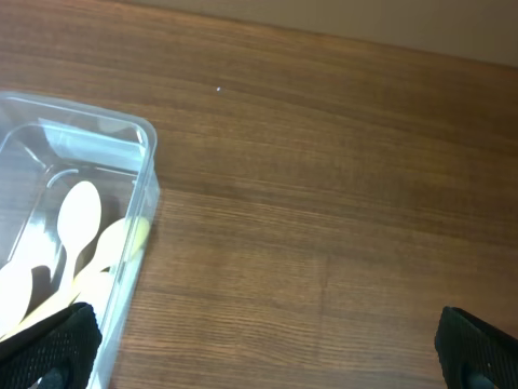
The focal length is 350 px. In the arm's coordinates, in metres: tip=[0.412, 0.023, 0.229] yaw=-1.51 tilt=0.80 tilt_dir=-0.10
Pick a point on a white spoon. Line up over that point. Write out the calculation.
White spoon: at (81, 206)
Where the gripper would land: (223, 324)
Gap right in the picture ≈ -0.134 m
Gap up in the picture ≈ 0.098 m
Picture right, in the arm's axes = (cos(yaw), sin(yaw)) = (cos(-1.51), sin(-1.51)) = (0.061, -0.998)
Picture up, in the arm's axes = (-sin(yaw), cos(yaw)) = (0.998, 0.061)
Move = gap right * picture right + gap up * picture up = -0.134 * (0.061, -0.998) + 0.098 * (0.998, 0.061) = (0.090, 0.140) m
Target = tip + move = (0.412, 0.023) + (0.090, 0.140) = (0.502, 0.163) m
Distance to move = sqrt(0.090^2 + 0.140^2) = 0.166 m
Already lined up (within 0.02 m)? 0.166 >= 0.02, so no
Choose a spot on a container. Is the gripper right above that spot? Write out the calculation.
Container: at (52, 142)
Where the gripper would land: (223, 324)
Gap right in the picture ≈ -0.163 m
Gap up in the picture ≈ 0.151 m
Picture right, in the arm's axes = (cos(yaw), sin(yaw)) = (cos(-1.51), sin(-1.51)) = (0.061, -0.998)
Picture up, in the arm's axes = (-sin(yaw), cos(yaw)) = (0.998, 0.061)
Move = gap right * picture right + gap up * picture up = -0.163 * (0.061, -0.998) + 0.151 * (0.998, 0.061) = (0.141, 0.172) m
Target = tip + move = (0.412, 0.023) + (0.141, 0.172) = (0.553, 0.195) m
Distance to move = sqrt(0.141^2 + 0.172^2) = 0.222 m
Lined up (within 0.02 m)? 0.222 >= 0.02, so no
